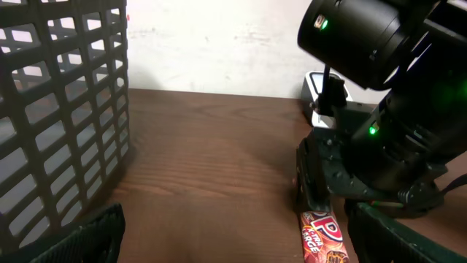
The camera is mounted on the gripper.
How far do the arm's fingertips sit from the large grey plastic basket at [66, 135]? Roughly is fine.
Answer: Approximately 17 cm
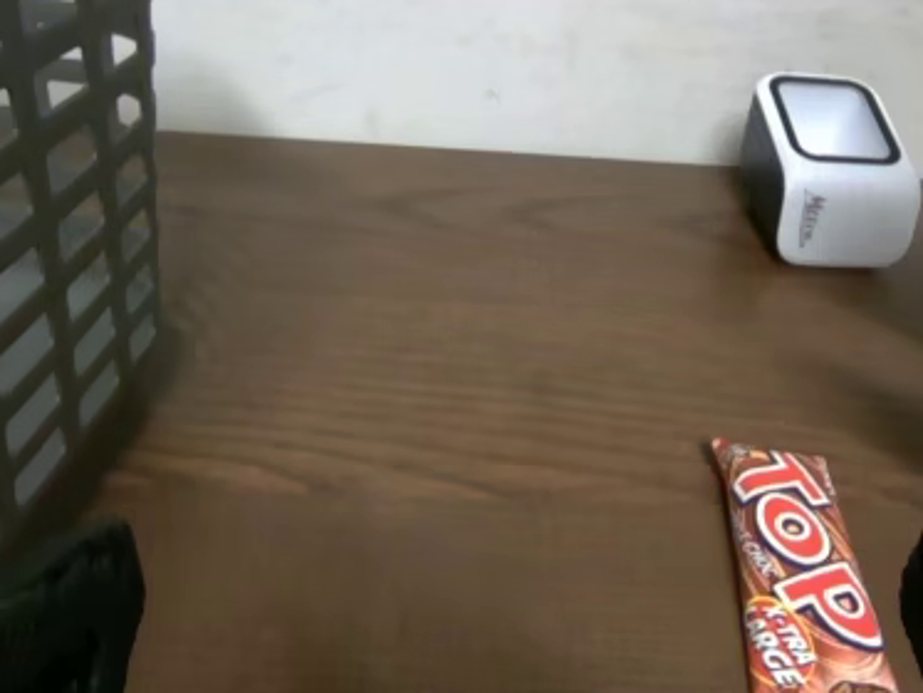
How far do the arm's fingertips sit from the candy bar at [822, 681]? Roughly is fine.
Answer: Approximately 20 cm
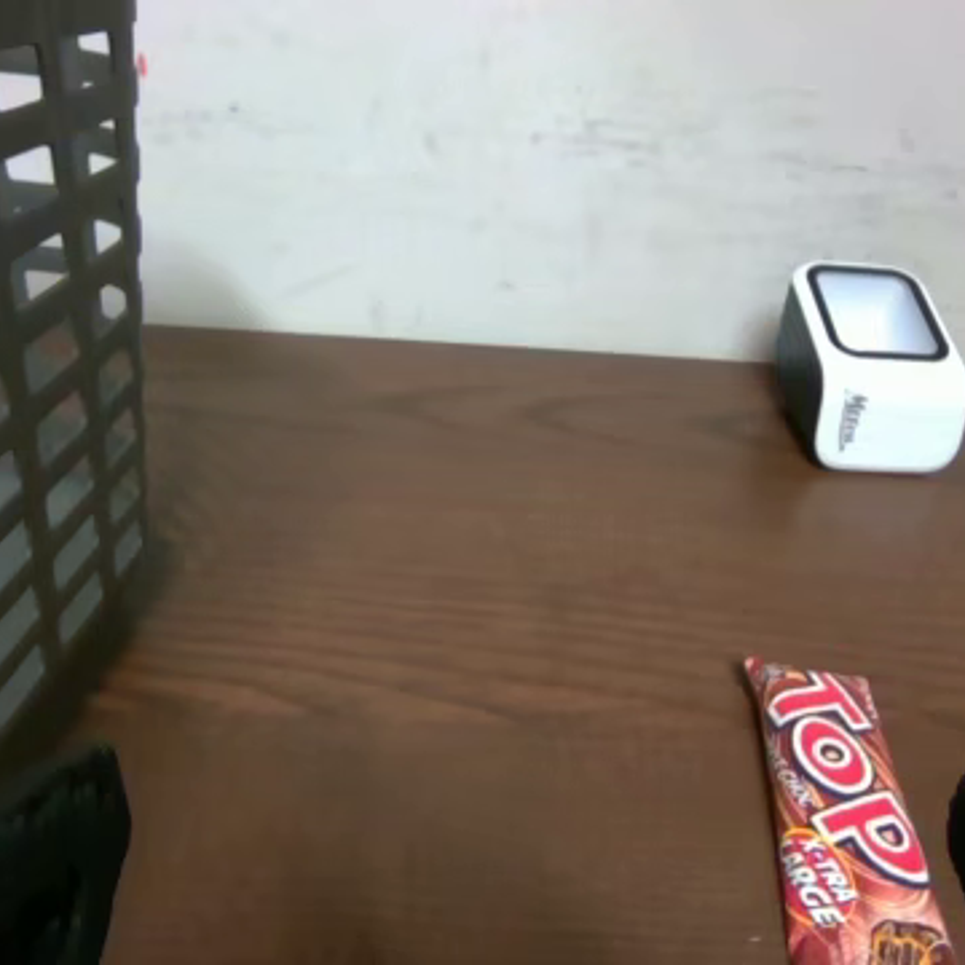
How far do the arm's fingertips sit from the candy bar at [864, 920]? Roughly is fine.
Answer: Approximately 20 cm
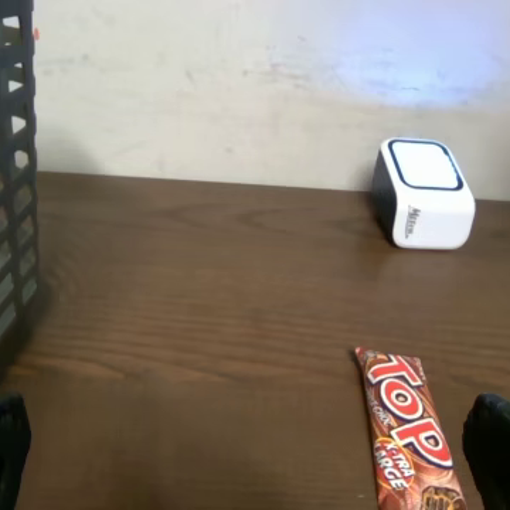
How far do the arm's fingertips sit from the small orange foil snack packet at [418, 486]? Roughly is fine.
Answer: Approximately 20 cm
